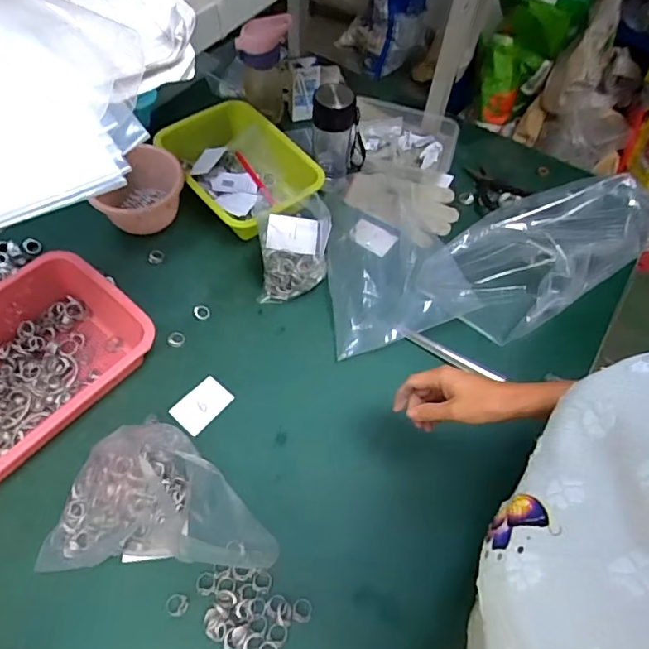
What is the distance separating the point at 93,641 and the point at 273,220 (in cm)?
55.0

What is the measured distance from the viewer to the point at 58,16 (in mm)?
303

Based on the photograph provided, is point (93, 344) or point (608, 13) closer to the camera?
point (93, 344)

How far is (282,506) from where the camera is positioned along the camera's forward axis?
0.628 meters

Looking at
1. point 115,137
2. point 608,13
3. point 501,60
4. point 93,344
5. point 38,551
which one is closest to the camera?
point 115,137

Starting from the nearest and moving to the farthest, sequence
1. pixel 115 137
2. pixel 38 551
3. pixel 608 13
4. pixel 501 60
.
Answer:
pixel 115 137 → pixel 38 551 → pixel 608 13 → pixel 501 60

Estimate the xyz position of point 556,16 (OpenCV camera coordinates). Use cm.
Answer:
(74.9, -99.2, 163.0)

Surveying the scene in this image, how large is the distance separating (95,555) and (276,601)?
21.4cm

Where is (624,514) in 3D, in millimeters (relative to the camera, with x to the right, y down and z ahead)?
(143, 91, 243)

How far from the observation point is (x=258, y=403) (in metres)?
0.708

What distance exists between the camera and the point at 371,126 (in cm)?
96.1

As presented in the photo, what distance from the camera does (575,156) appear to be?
169.8 cm

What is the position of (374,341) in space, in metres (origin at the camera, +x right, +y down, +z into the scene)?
(0.073, 0.025, 0.740)

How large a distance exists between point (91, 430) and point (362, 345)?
15.12 inches

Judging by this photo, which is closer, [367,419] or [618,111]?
[367,419]

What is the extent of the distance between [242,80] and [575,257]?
0.719m

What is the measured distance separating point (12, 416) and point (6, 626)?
0.245 metres

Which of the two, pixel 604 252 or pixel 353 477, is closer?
pixel 353 477

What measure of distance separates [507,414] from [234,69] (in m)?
0.848

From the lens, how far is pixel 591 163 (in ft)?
5.540

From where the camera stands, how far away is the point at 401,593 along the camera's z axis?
23.01 inches

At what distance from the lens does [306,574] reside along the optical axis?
586 mm

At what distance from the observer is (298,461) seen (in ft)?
2.194
